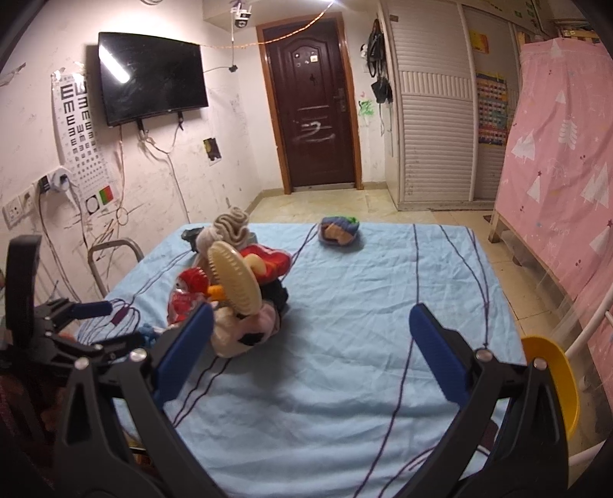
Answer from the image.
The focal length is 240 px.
Does the camera see the surface at (351, 136) from a shorter distance than the surface at (384, 369)? True or false?
False
I'm trying to figure out how much farther back the surface at (318, 145) is than the surface at (441, 370). Any idea? Roughly is fine.
It's 2.4 m deeper.
What's the distance to the surface at (283, 87) from the camera position? Roughly is fine.
About 2.1 m from the camera.
